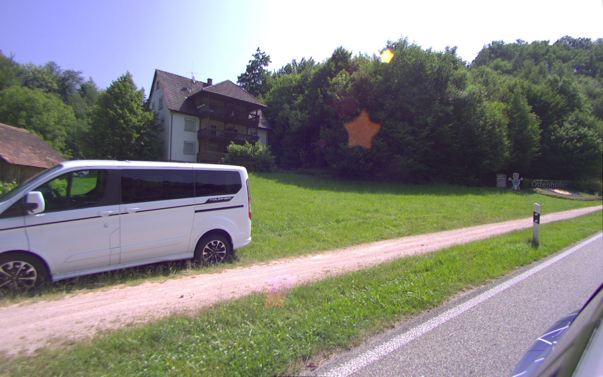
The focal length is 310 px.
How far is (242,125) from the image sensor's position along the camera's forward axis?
43856mm

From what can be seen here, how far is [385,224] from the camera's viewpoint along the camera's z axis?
11.0 meters

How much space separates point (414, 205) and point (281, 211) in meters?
7.30

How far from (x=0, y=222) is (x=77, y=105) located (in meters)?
86.9

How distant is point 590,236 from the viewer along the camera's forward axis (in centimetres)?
938

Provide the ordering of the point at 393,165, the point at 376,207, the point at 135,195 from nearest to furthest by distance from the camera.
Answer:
the point at 135,195
the point at 376,207
the point at 393,165

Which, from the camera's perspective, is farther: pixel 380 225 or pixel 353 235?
pixel 380 225

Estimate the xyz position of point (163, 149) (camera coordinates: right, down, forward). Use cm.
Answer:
(-1642, -418, 3829)

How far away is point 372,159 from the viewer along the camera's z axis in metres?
31.9

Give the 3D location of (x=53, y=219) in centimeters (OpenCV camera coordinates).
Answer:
(-360, 49, 461)

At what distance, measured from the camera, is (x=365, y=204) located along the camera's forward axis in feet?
54.3

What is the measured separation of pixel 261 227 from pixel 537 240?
7.18 meters

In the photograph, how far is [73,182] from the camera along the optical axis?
15.9ft

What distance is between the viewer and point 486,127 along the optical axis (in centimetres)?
3254

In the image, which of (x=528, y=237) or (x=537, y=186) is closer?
(x=528, y=237)

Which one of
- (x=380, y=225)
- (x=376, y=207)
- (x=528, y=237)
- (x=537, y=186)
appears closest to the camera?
(x=528, y=237)

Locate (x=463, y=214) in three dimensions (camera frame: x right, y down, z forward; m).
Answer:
(7.51, 1.28, 14.07)

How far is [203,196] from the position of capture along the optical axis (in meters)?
5.98

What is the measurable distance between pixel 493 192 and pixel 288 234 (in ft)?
89.3

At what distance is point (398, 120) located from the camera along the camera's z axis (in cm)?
3123

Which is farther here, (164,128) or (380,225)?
(164,128)

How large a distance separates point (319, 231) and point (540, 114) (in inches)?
1600

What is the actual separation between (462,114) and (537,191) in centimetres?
1085
